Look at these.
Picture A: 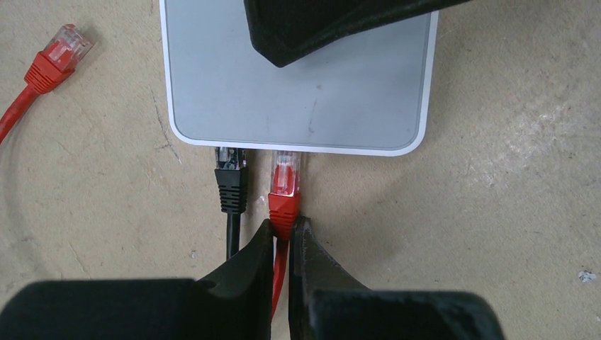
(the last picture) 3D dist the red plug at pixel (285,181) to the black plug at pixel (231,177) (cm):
2.5
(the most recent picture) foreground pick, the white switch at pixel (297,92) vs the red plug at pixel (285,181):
white switch
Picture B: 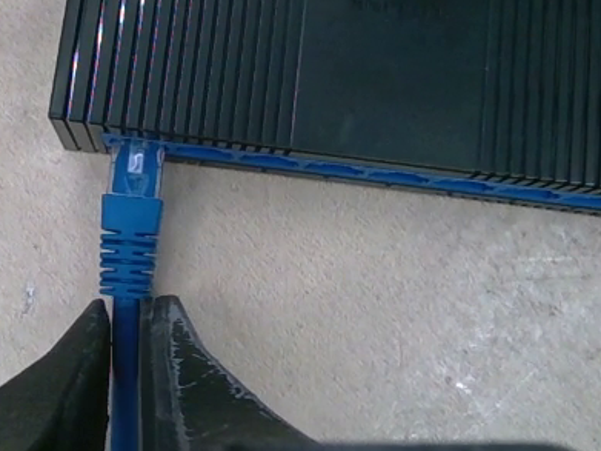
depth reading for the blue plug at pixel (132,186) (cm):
13.8
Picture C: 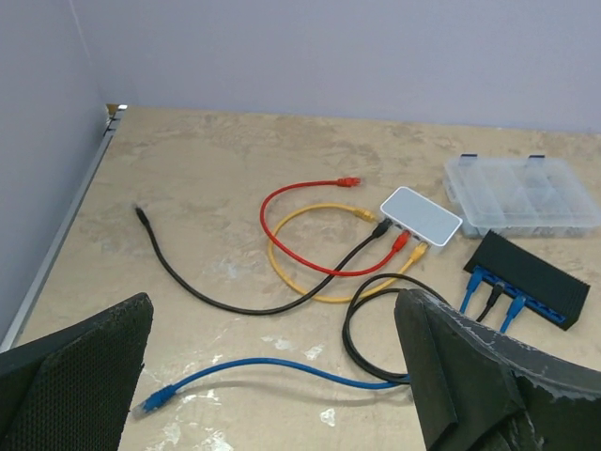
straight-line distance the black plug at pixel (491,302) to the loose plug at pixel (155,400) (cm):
40.2
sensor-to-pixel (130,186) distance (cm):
59.8
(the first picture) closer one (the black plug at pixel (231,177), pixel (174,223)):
black plug at pixel (231,177)
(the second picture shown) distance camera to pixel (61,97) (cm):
12.8
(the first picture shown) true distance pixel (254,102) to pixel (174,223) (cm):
9.2
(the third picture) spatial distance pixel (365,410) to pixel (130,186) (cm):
44.4
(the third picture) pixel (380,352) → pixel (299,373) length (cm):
9.7
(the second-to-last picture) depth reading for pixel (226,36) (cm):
13.7
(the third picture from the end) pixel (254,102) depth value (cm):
11.8
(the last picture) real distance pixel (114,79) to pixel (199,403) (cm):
56.1
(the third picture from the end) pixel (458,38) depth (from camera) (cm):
11.8
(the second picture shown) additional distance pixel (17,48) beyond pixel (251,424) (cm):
7.3
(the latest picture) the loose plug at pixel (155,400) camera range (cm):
40.0
